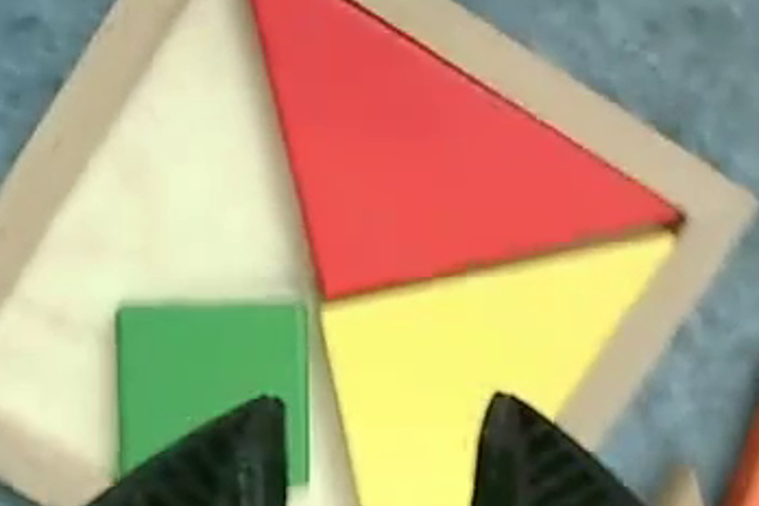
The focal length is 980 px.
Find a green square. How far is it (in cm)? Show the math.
Pixel: (201, 376)
Edges: (116, 392), (308, 392)
Span in the image = 308 - 116 = 192 px
Actual span ~ 3.6 cm
Distance = focal length * actual span / span in the image = 980 * 3.6 / 192 = 18.4 cm
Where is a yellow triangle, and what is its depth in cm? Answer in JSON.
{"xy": [470, 352], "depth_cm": 18.7}
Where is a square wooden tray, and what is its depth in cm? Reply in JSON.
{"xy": [142, 210], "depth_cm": 19.1}
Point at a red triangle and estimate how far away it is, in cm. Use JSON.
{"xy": [426, 155], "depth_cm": 18.4}
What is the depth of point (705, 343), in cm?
19.8
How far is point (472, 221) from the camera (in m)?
0.18
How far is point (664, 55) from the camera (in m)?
0.19
